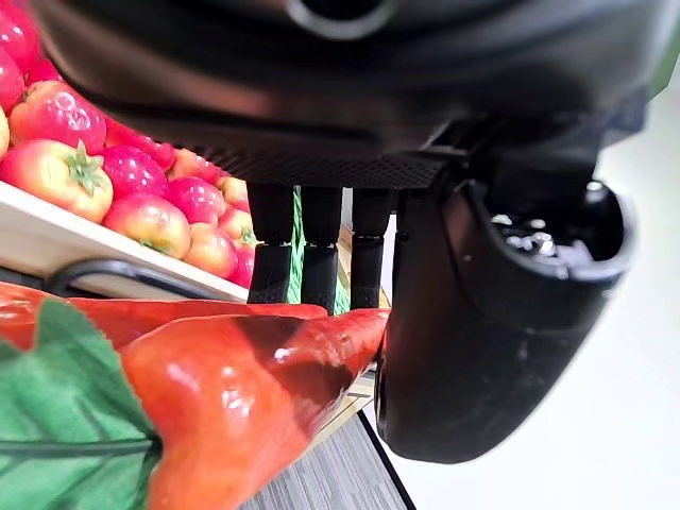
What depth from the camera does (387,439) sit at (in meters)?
0.081

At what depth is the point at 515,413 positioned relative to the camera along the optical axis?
0.061 meters

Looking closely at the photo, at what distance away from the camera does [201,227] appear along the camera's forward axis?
36.1 cm

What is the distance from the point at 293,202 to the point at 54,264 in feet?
0.827

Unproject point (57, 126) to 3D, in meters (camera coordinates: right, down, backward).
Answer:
(-0.254, -0.119, -0.270)

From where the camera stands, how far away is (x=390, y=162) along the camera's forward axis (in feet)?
0.285

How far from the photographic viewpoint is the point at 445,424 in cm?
6.6

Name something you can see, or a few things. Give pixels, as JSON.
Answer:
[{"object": "red-orange carrot", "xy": [244, 393]}]

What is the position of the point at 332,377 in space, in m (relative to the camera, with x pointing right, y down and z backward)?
(-0.006, 0.026, -0.077)

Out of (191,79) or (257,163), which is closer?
(191,79)

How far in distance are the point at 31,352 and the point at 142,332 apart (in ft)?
0.070

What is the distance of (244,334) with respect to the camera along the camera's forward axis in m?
0.063

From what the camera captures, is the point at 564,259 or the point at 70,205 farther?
the point at 70,205

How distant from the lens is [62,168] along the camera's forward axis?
0.811 feet

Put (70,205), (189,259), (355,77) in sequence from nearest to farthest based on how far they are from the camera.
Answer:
1. (355,77)
2. (70,205)
3. (189,259)

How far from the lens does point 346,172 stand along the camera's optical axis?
9.5 cm

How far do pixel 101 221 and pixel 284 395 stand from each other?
0.308 m

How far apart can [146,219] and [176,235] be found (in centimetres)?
2.9
